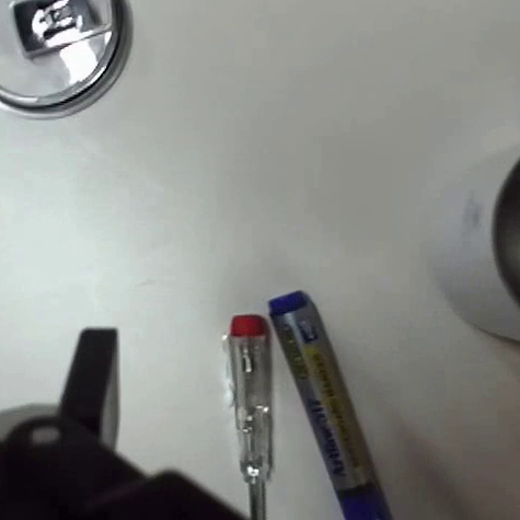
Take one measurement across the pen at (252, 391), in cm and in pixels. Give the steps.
Actual span ≈ 9.4 cm
Opposite edges: (243, 314), (267, 511)
Span in pixels = √((267 − 243)² + (511 − 314)²) = 198 px
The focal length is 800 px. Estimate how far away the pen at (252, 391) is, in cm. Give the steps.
Distance from the camera = focal length × actual span / span in pixels = 800 × 9.4 / 198 = 38.0 cm
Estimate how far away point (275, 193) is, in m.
0.377
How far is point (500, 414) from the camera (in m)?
0.367
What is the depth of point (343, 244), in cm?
37.4
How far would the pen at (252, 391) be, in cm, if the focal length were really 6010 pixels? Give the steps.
Distance from the camera = focal length × actual span / span in pixels = 6010 × 9.4 / 198 = 285.3 cm
